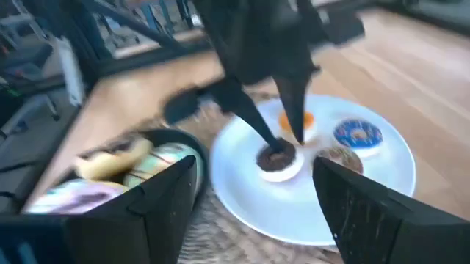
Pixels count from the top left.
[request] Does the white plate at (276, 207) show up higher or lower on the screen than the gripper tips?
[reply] The white plate at (276, 207) is lower in the picture.
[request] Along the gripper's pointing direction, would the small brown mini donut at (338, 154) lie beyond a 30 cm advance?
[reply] No
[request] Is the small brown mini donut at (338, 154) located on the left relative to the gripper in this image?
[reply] No
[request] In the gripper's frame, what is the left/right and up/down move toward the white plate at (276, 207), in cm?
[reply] You'd move 2.8 cm right and 9.1 cm down.
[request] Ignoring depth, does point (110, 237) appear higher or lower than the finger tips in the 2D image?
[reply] In the 2D image, point (110, 237) appears lower than the finger tips.
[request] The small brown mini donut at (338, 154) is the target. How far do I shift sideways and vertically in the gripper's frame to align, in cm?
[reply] Move 9.4 cm right and 5.1 cm down.
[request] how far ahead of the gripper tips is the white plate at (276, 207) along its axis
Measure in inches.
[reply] Looks like 3.5 in.
